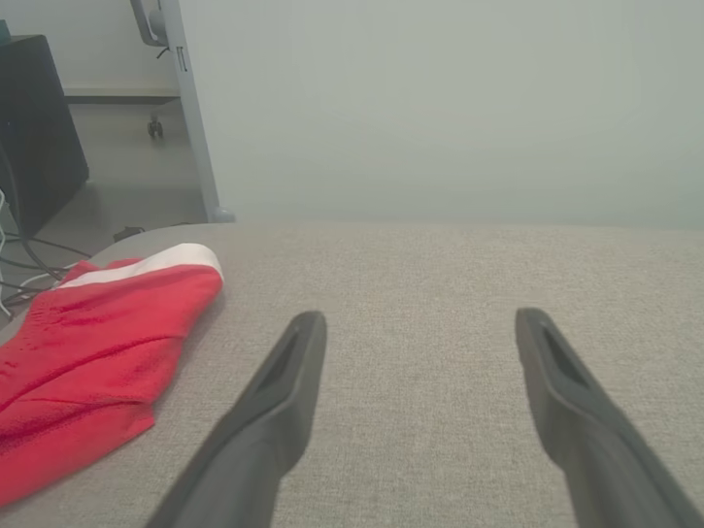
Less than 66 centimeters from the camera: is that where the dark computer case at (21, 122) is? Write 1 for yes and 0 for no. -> 0
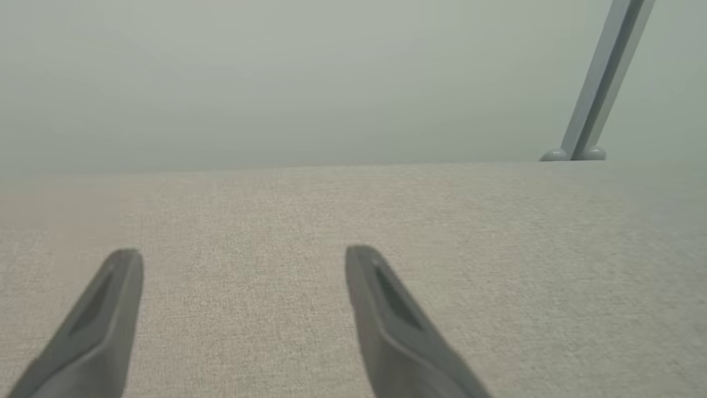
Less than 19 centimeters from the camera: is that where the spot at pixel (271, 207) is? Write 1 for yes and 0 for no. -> 0
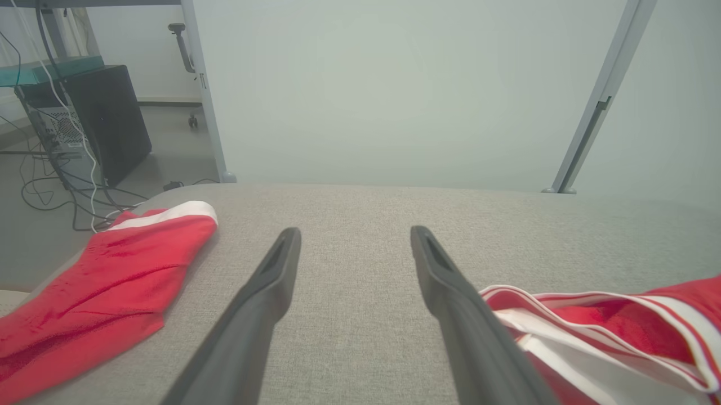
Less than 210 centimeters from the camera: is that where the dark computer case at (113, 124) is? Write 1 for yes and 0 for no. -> 1
